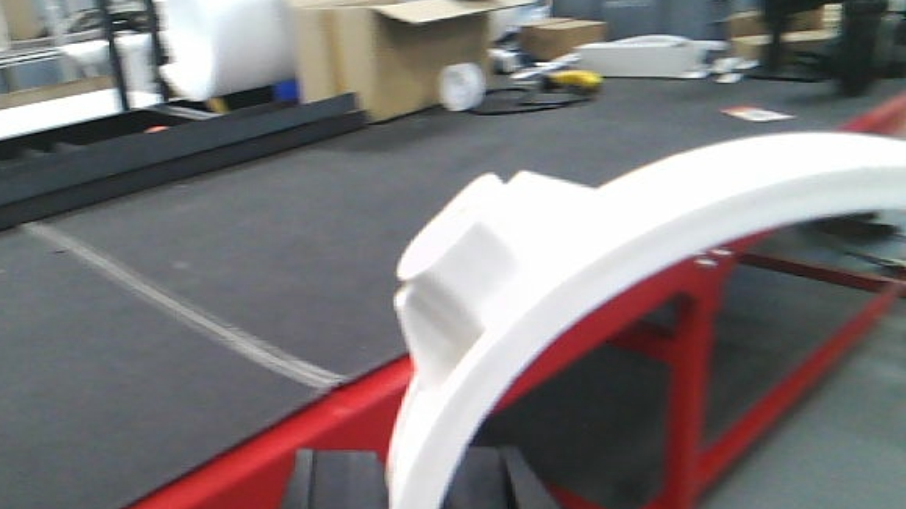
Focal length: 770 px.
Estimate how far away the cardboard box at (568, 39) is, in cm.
218.3
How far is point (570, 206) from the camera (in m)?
0.106
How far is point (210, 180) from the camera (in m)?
1.450
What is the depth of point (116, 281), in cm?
103.8
